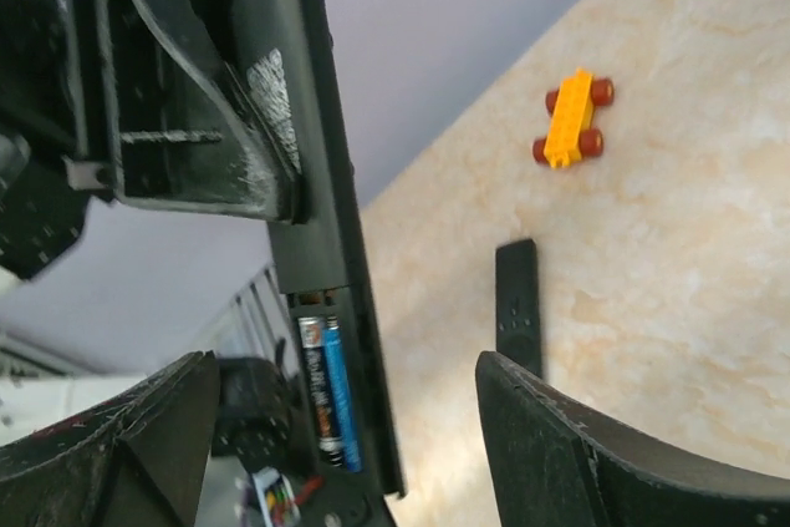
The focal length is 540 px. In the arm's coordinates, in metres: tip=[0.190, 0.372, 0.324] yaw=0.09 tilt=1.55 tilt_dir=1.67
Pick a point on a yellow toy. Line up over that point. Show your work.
Yellow toy: at (571, 142)
Spot straight below the gripper: (344, 364)
Gap right in the image ≈ 0.069 m
Gap up in the image ≈ 0.348 m
Image right, in the arm's axes = (cos(yaw), sin(yaw)) = (cos(0.09), sin(0.09)) = (0.996, 0.090)
Image up, in the arm's axes = (-sin(yaw), cos(yaw)) = (-0.090, 0.996)
Move = gap right * image right + gap up * image up = 0.069 * (0.996, 0.090) + 0.348 * (-0.090, 0.996) = (0.037, 0.353) m
Target = tip + move = (0.190, 0.372) + (0.037, 0.353) = (0.227, 0.725) m
Length of the move = sqrt(0.037^2 + 0.353^2) = 0.355 m
Lined up before the move (within 0.02 m)? 0.355 >= 0.02, so no
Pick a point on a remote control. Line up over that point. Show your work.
Remote control: at (520, 340)
Spot straight below the gripper: (344, 364)
Gap right in the image ≈ -0.029 m, after correcting for the viewing angle (in raw pixels, the point is right of the landing spot)
Gap up in the image ≈ 0.177 m
Image right, in the arm's axes = (cos(yaw), sin(yaw)) = (cos(0.09), sin(0.09)) = (0.996, 0.090)
Image up, in the arm's axes = (-sin(yaw), cos(yaw)) = (-0.090, 0.996)
Move = gap right * image right + gap up * image up = -0.029 * (0.996, 0.090) + 0.177 * (-0.090, 0.996) = (-0.045, 0.174) m
Target = tip + move = (0.190, 0.372) + (-0.045, 0.174) = (0.145, 0.546) m
Length of the move = sqrt((-0.045)^2 + 0.174^2) = 0.180 m
Lined up before the move (within 0.02 m)? 0.180 >= 0.02, so no
